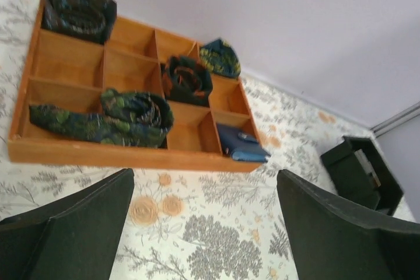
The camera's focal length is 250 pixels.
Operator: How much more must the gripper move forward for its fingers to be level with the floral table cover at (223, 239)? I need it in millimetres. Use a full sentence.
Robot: Moving straight along its axis, the tool tip reaches the level of the floral table cover at (223, 239) after 43 mm.
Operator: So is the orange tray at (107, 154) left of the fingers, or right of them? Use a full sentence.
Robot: With the gripper as reference, the orange tray at (107, 154) sits to the left.
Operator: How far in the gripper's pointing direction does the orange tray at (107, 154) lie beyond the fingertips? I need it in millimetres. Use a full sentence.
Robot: Only counting the approach direction, the orange tray at (107, 154) is forward of the fingertip plane by 102 mm.
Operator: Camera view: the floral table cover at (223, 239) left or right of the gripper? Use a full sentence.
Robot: In the photo, the floral table cover at (223, 239) is found to the right of the gripper.
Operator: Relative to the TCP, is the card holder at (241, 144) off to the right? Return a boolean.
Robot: true
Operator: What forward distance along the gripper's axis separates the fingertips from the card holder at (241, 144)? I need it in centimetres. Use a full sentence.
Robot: In the gripper's forward direction, the gap from the tips to the card holder at (241, 144) measures 16.2 cm.
